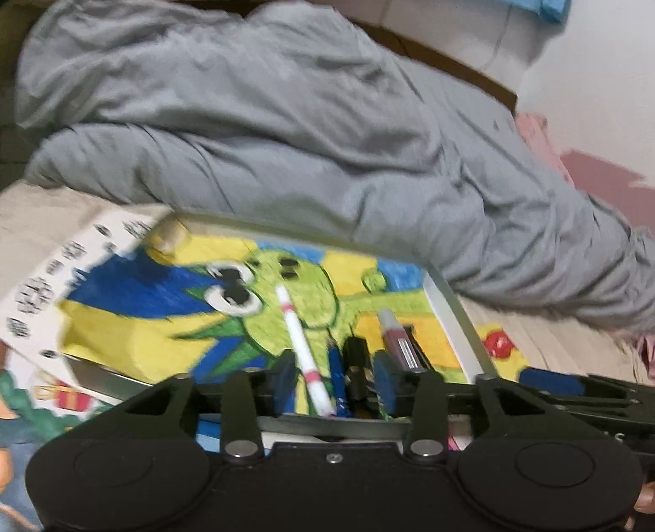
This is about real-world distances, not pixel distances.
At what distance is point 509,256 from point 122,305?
0.479 m

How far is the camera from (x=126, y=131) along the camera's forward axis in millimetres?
375

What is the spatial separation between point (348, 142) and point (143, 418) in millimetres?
424

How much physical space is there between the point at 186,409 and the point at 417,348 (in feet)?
0.781

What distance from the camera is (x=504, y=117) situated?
0.701m

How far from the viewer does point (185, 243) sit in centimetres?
35.1

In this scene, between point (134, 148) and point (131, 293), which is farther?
point (134, 148)

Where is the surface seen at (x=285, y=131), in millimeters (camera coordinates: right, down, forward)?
(-57, -179, 392)

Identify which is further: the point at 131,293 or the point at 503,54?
the point at 503,54

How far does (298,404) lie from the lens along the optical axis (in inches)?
8.47

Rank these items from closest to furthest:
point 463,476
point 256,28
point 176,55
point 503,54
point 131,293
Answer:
1. point 463,476
2. point 131,293
3. point 176,55
4. point 256,28
5. point 503,54

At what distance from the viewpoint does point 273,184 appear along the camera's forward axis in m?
0.375

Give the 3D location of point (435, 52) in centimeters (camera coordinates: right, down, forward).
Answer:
(40.8, -83.9, 97.0)

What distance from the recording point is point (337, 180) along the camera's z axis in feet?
1.317

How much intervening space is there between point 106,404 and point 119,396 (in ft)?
0.047

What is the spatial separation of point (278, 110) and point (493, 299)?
1.318 ft

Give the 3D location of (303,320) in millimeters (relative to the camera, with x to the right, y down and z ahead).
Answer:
(-23, 52, 298)

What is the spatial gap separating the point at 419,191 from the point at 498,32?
1.224 meters

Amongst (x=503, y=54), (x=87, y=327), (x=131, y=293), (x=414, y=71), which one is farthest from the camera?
(x=503, y=54)

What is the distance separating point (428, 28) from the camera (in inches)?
37.49

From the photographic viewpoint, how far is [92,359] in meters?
0.146

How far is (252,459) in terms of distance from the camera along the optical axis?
0.054 meters

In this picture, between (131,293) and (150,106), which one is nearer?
(131,293)
